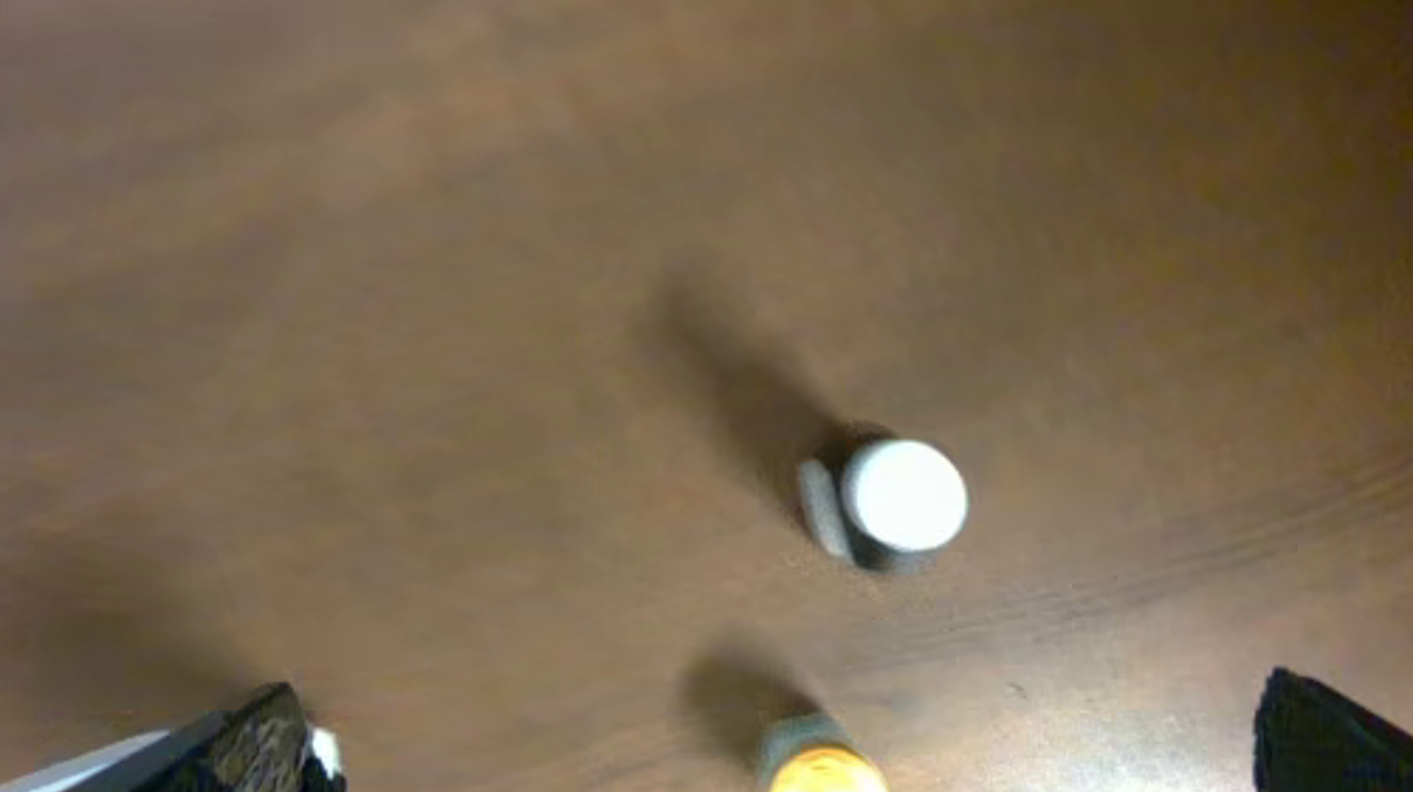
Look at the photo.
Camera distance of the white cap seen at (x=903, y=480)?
As far as I can tell, the white cap seen at (x=903, y=480) is 26.7 cm from the camera.

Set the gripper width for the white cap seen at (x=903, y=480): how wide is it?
A grasp on the white cap seen at (x=903, y=480) requires a jaw opening of about 3.6 cm.

